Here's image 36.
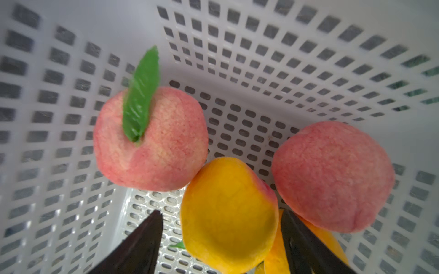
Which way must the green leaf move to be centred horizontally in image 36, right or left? right
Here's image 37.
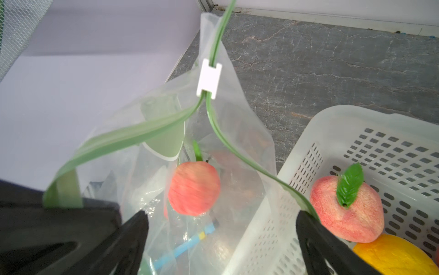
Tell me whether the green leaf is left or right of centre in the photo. right
